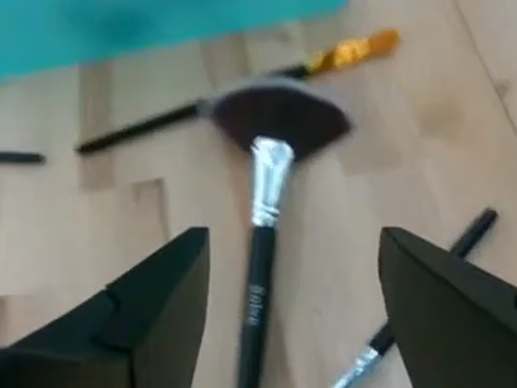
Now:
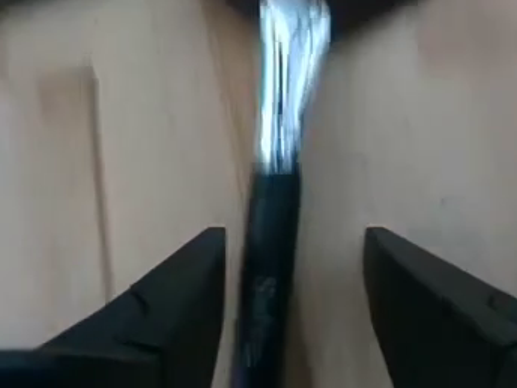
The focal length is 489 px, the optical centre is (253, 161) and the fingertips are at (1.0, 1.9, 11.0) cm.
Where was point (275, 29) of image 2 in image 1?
[262, 158]
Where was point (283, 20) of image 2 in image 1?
[266, 153]
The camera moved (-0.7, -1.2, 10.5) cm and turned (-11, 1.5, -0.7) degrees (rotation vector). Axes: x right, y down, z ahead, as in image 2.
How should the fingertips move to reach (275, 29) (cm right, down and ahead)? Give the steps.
Match in image 1: (262, 158)
Lens distortion: small
Without the rotation = (262, 158) rotated by (11, -1.5, 0.7) degrees = (250, 63)
Parallax in y = 63 - 29 = 34 px
Pixels from centre = 63 - 161 = -98 px
Depth = (focal length * move down - pixels from centre * move ahead) / parallax = (489 * (-1.2) - (-98) * 10.5) / 34 = (-586.8 - (-1029)) / 34 = 442.2 / 34 = 13.0 cm
Right of the camera = (x - centre x) * depth / focal length = (275 - 253) * 13.0 / 489 = 0.6 cm
Down from the camera = (y - centre y) * depth / focal length = (29 - 161) * 13.0 / 489 = -3.5 cm
Offset = (right, down, depth) - fingertips = (0.6, -3.5, 13.0) - (1.0, 1.9, 11.0) = (-0.4, -5.4, 2.0) cm
Would the fingertips close on that exact spot? no
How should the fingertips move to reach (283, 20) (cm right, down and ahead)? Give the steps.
Match in image 1: (266, 153)
Lens distortion: small
Without the rotation = (266, 153) rotated by (11, -1.5, 0.7) degrees = (254, 58)
Parallax in y = 58 - 20 = 38 px
Pixels from centre = 58 - 161 = -103 px
Depth = (focal length * move down - pixels from centre * move ahead) / parallax = (489 * (-1.2) - (-103) * 10.5) / 38 = (-586.8 - (-1081.5)) / 38 = 494.7 / 38 = 13.0 cm
Right of the camera = (x - centre x) * depth / focal length = (283 - 253) * 13.0 / 489 = 0.8 cm
Down from the camera = (y - centre y) * depth / focal length = (20 - 161) * 13.0 / 489 = -3.7 cm
Offset = (right, down, depth) - fingertips = (0.8, -3.7, 13.0) - (1.0, 1.9, 11.0) = (-0.2, -5.6, 2.0) cm
Would the fingertips close on that exact spot? no
